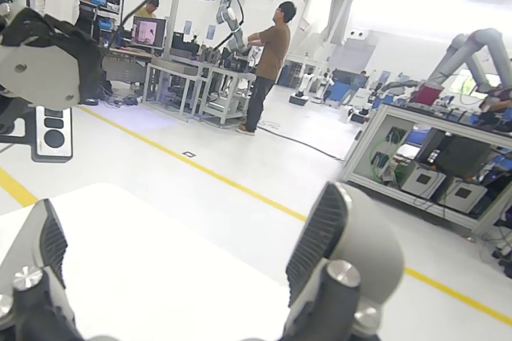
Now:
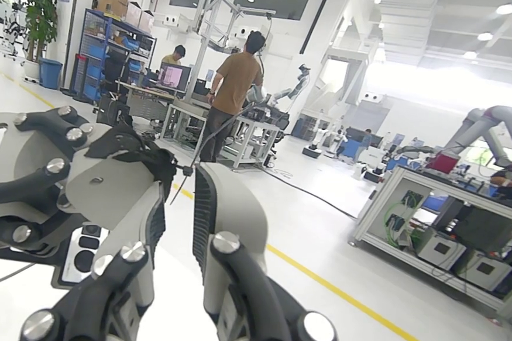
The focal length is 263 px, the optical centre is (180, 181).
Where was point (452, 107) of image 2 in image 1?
[438, 36]
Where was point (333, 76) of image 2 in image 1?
[317, 14]
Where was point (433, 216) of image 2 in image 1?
[416, 149]
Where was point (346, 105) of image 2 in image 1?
[332, 46]
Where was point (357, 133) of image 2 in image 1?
[344, 74]
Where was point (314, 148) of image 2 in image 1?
[301, 95]
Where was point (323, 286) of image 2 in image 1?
hidden
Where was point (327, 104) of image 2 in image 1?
[312, 47]
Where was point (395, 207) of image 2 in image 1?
[380, 145]
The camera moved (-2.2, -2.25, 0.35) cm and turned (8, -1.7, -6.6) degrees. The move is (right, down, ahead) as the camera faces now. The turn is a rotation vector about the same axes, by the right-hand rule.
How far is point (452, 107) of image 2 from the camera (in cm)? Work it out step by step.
Same point in image 1: (438, 36)
Lens distortion: small
Corrected for the turn = (438, 36) rotated by (-8, 1.7, 6.6) degrees = (451, 106)
Parallax in x = 451 - 452 = -1 px, too small to triangulate
Estimated depth: about 514.7 cm
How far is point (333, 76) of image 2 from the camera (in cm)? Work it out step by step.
Same point in image 1: (317, 14)
Lens distortion: small
Corrected for the turn = (317, 14) rotated by (-8, 1.7, 6.6) degrees = (332, 75)
Parallax in x = 332 - 333 = -1 px, too small to triangulate
Estimated depth: about 598.3 cm
